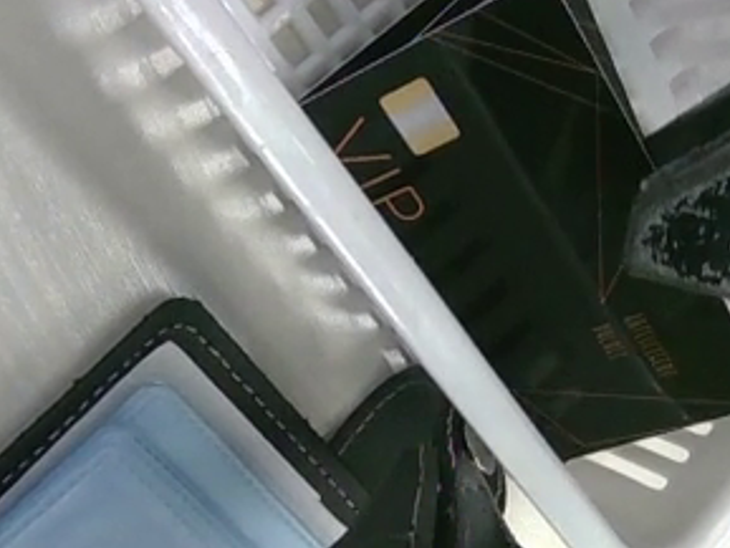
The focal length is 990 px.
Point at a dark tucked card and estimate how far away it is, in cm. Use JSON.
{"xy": [483, 127], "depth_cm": 15.6}
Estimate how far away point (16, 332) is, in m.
0.15
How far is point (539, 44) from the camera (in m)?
0.15
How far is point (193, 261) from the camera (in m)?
0.16
